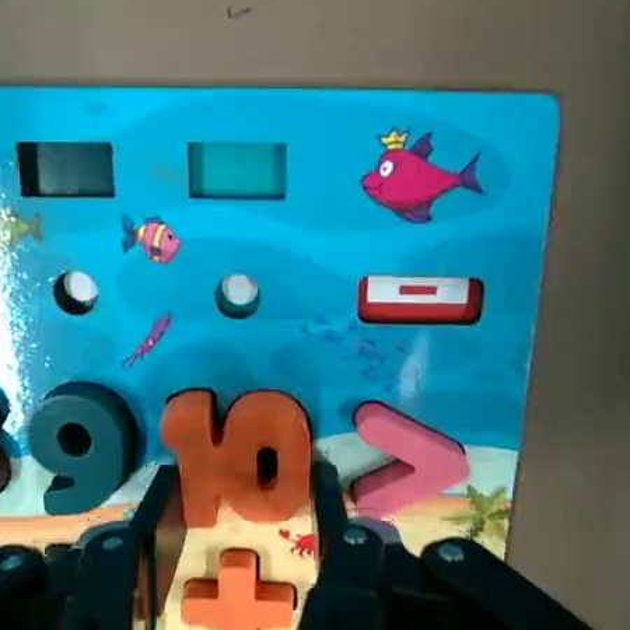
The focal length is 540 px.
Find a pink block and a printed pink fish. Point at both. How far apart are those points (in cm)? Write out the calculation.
Pink block: at (430, 464), depth ~ 15.0 cm
Printed pink fish: at (154, 234), depth ~ 14.4 cm
Difference in the image plane ~ 9.8 cm
Depth difference = 15.0 - 14.4 = 0.6 cm
Total distance = sqrt(difference in the image plane**2 + depth difference**2) = sqrt(9.8**2 + 0.6**2) = 9.8 cm
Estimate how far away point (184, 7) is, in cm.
13.4
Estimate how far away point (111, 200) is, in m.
0.143
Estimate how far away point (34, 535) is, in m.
0.168
